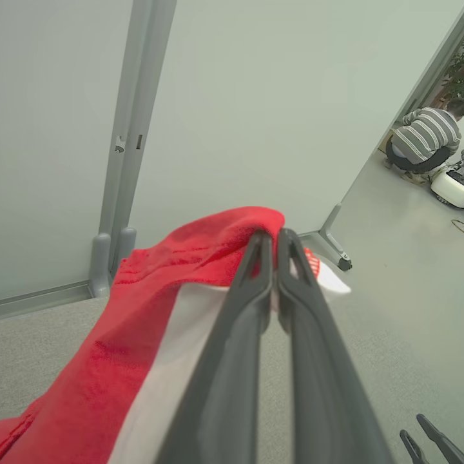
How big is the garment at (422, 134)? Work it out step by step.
Actual size ≈ 50.0 cm
Opposite edges: (392, 142), (457, 126)
Size in pixels = sqrt((457 - 392)^2 + (142 - 126)^2) = 67 px
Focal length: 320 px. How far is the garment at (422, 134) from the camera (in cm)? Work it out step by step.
Distance = focal length * actual size / size in pixels = 320 * 50.0 / 67 = 238.8 cm
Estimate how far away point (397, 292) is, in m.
1.402
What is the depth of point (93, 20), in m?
0.465
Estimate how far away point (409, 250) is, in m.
1.788
